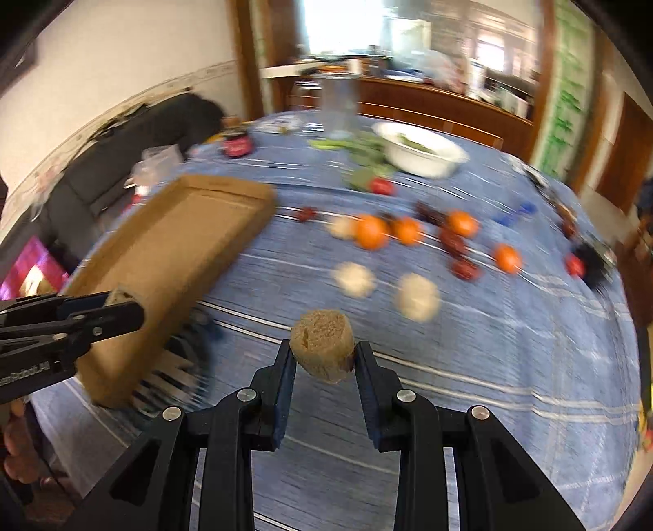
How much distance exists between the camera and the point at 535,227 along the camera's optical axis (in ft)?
0.93

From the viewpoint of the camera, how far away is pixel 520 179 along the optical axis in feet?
1.20

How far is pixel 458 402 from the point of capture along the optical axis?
161 millimetres

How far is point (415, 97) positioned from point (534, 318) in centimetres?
86.8

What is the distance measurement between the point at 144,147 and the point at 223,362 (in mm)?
1196

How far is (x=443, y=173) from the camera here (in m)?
0.34

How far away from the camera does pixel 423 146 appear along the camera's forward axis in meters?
0.37

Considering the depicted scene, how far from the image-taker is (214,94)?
1.14 m

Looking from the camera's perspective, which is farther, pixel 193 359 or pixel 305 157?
pixel 305 157

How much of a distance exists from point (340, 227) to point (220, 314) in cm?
15.1

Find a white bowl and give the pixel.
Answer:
[420,150]

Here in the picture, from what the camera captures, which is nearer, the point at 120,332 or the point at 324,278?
the point at 120,332

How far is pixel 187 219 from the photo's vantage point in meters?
0.32

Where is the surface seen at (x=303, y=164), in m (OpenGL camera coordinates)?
(-0.033, 0.200, -0.395)

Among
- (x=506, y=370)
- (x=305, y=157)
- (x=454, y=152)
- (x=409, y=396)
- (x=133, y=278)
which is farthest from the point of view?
(x=305, y=157)

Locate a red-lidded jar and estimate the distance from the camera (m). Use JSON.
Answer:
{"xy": [236, 143], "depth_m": 0.417}

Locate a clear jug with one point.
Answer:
(338,104)

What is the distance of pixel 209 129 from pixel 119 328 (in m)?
1.36

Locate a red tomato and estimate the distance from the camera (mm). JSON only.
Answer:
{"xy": [382, 186], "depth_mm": 304}

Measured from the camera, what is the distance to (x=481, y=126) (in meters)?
0.63

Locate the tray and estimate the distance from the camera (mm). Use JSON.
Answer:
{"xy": [175, 249], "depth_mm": 282}

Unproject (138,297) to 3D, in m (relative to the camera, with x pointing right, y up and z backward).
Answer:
(-0.216, -0.018, -0.237)
